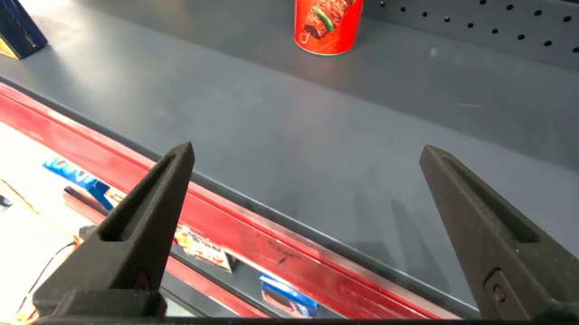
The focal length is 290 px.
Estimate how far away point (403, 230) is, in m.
0.20
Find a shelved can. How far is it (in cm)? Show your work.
Pixel: (327, 17)
Endpoints: (294, 27), (357, 27)
Apparent size = 357 - 294 = 63 px
True size ~ 6.6 cm
Distance from the camera = focal length * true size / apparent size = 290 * 6.6 / 63 = 30.4 cm
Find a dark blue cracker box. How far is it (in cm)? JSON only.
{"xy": [23, 40], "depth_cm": 29.3}
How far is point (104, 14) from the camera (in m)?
0.38
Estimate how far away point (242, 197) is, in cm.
21.7
